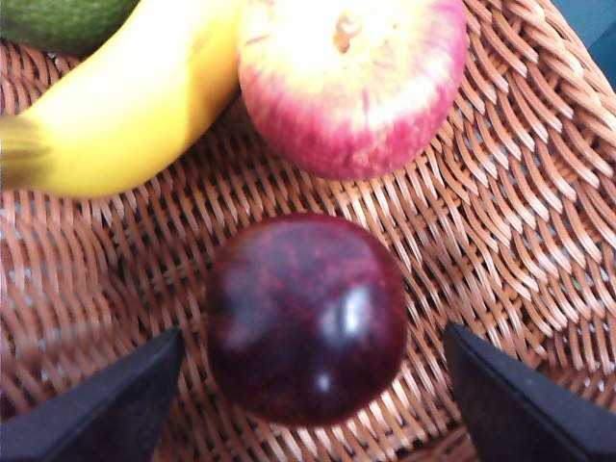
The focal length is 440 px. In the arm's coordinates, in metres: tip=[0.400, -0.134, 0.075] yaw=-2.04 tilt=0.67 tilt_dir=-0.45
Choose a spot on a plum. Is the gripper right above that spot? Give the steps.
Plum: pixel (305, 318)
Where the gripper would land: (318, 336)
Gap right in the picture ≈ -0.002 m
Gap up in the picture ≈ 0.002 m
Picture right, in the arm's axes = (cos(yaw), sin(yaw)) = (cos(-2.04), sin(-2.04)) = (-0.452, -0.892)
Picture up, in the arm's axes = (-sin(yaw), cos(yaw)) = (0.892, -0.452)
Move = gap right × picture right + gap up × picture up = -0.002 × (-0.452, -0.892) + 0.002 × (0.892, -0.452) = (0.003, 0.001) m
New position = tip + move = (0.400, -0.134) + (0.003, 0.001) = (0.403, -0.133) m
Distance to move = √(0.003² + 0.001²) = 0.003 m
Lined up (within 0.02 m)? 0.003 < 0.02, so yes
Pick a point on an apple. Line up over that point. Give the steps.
Apple: pixel (350, 83)
Where the gripper would land: (318, 336)
Gap right in the picture ≈ 0.010 m
Gap up in the picture ≈ 0.062 m
Picture right, in the arm's axes = (cos(yaw), sin(yaw)) = (cos(-2.04), sin(-2.04)) = (-0.452, -0.892)
Picture up, in the arm's axes = (-sin(yaw), cos(yaw)) = (0.892, -0.452)
Move = gap right × picture right + gap up × picture up = 0.010 × (-0.452, -0.892) + 0.062 × (0.892, -0.452) = (0.051, -0.037) m
New position = tip + move = (0.400, -0.134) + (0.051, -0.037) = (0.451, -0.171) m
Distance to move = √(0.051² + (-0.037)²) = 0.063 m
Already lined up (within 0.02 m)? 0.063 ≥ 0.02, so no
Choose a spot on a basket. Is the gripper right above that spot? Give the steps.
Basket: pixel (500, 232)
Where the gripper would land: (318, 336)
Gap right in the picture ≈ 0.068 m
Gap up in the picture ≈ 0.039 m
Picture right, in the arm's axes = (cos(yaw), sin(yaw)) = (cos(-2.04), sin(-2.04)) = (-0.452, -0.892)
Picture up, in the arm's axes = (-sin(yaw), cos(yaw)) = (0.892, -0.452)
Move = gap right × picture right + gap up × picture up = 0.068 × (-0.452, -0.892) + 0.039 × (0.892, -0.452) = (0.004, -0.078) m
New position = tip + move = (0.400, -0.134) + (0.004, -0.078) = (0.404, -0.212) m
Distance to move = √(0.004² + (-0.078)²) = 0.078 m
Lined up (within 0.02 m)? 0.078 ≥ 0.02, so no
